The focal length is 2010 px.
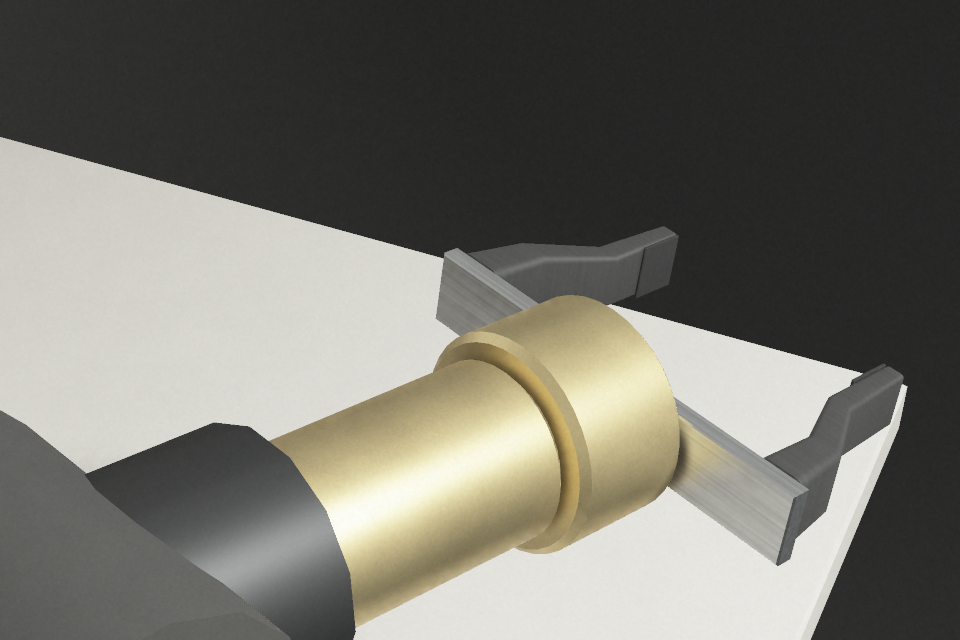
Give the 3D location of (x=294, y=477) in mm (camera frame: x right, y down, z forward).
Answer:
(-42, 36, 454)

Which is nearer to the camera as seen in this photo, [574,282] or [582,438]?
[582,438]

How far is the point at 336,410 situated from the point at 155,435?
0.08 meters

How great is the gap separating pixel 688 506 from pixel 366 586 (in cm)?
40.6

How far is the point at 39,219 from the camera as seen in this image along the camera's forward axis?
1019 millimetres

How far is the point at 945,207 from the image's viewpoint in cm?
235.8

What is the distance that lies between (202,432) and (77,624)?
0.292 feet

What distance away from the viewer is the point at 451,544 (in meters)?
0.49

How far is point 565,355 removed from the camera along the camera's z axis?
51.2cm

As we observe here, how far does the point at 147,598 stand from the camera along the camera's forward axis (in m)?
0.40

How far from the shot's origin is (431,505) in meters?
0.48

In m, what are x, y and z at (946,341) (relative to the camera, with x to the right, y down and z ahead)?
(0.497, 0.023, 2.138)

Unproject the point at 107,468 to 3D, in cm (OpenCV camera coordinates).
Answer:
(-8.5, 3.4, 45.6)

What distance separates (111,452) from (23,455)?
17.30 inches

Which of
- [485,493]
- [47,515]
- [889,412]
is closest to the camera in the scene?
[47,515]

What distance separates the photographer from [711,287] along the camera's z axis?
7.227 feet

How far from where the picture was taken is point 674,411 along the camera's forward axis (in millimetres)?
524

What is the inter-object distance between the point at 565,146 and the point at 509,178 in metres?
0.10

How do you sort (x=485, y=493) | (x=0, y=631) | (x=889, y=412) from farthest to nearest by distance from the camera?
(x=889, y=412), (x=485, y=493), (x=0, y=631)

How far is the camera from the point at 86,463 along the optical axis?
86.5 centimetres

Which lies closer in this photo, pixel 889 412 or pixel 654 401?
pixel 654 401

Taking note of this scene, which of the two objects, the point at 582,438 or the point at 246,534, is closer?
the point at 246,534

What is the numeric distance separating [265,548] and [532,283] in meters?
0.17
